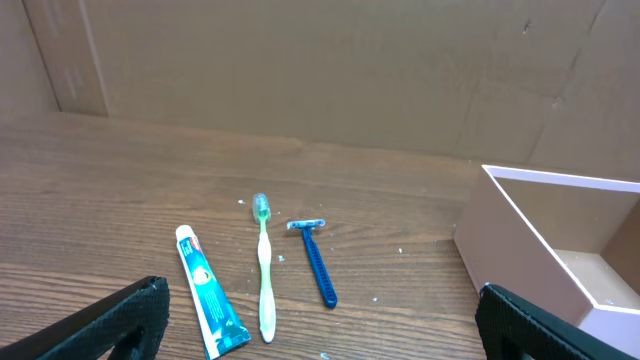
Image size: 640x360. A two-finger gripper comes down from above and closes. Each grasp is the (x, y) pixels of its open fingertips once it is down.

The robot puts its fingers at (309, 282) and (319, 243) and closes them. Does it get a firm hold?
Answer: No

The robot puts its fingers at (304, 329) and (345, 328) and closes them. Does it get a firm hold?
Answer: No

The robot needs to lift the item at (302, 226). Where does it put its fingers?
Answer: [[298, 264], [332, 264]]

